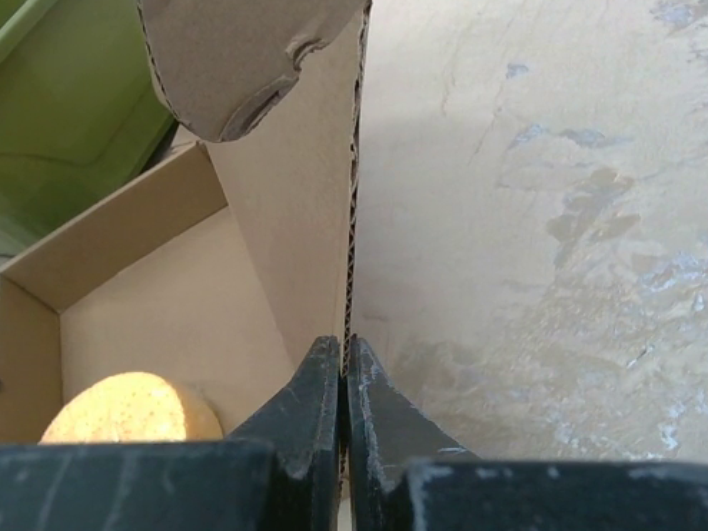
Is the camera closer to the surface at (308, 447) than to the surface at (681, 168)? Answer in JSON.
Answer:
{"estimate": true}
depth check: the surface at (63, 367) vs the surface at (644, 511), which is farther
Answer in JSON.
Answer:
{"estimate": "surface at (63, 367)"}
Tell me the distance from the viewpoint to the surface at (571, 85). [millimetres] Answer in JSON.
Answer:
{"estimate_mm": 389}
